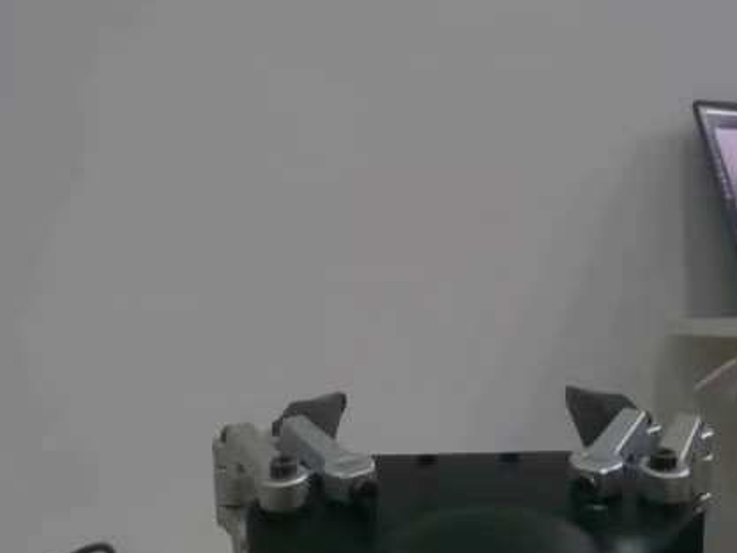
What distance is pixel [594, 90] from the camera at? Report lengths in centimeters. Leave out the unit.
65.9
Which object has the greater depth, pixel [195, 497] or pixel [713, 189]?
pixel [713, 189]
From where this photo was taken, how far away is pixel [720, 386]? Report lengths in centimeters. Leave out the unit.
55.8
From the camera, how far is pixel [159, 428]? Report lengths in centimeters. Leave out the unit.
57.9
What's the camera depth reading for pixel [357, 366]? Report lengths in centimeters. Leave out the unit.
60.2
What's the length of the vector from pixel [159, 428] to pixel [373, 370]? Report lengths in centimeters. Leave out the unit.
20.9
